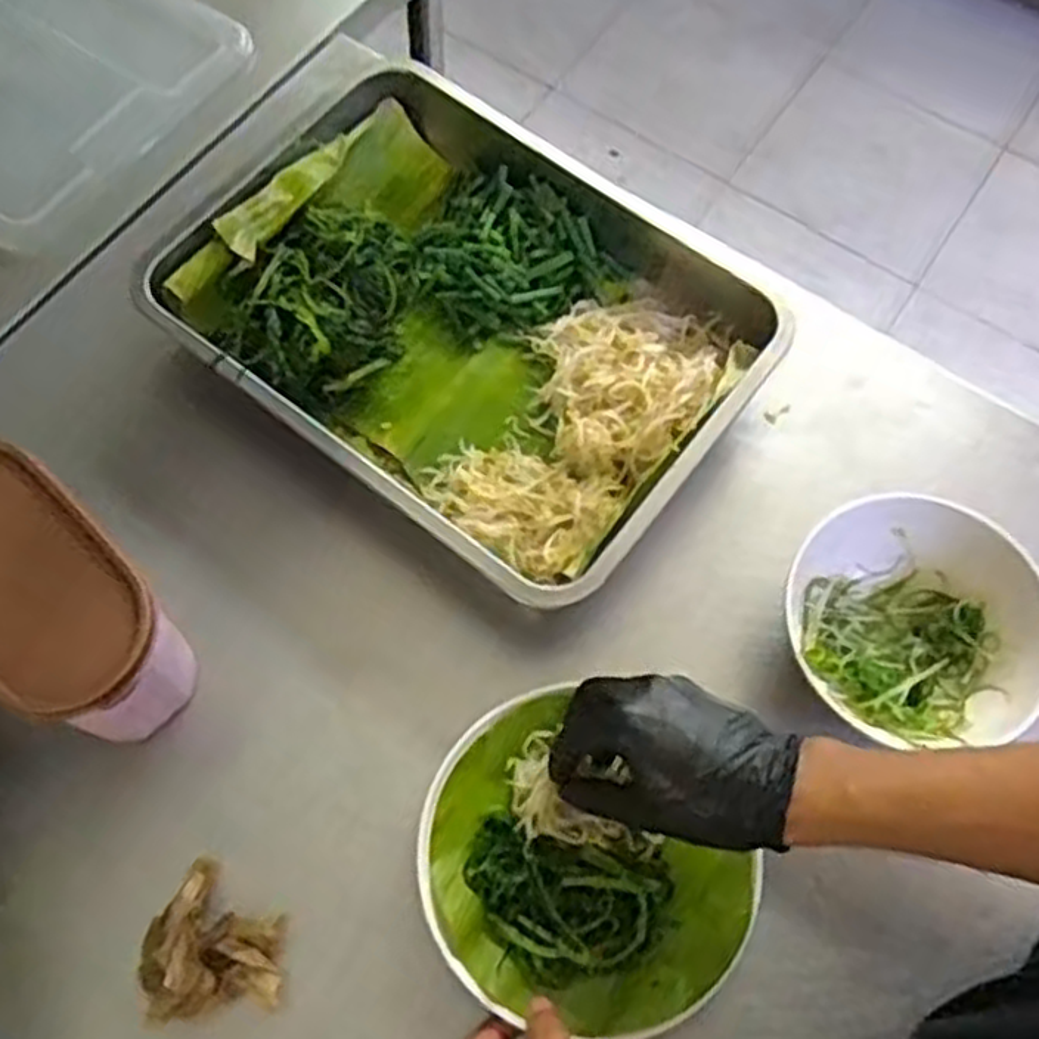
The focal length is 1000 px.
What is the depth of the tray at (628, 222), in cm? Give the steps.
Edge pixels: (232, 133), (688, 480)
True span ≈ 40.9 cm
Apparent span = sqrt((688 - 232)^2 + (480 - 133)^2) = 573 px
Distance from the camera = focal length * true span / apparent span = 1000 * 40.9 / 573 = 71.4 cm
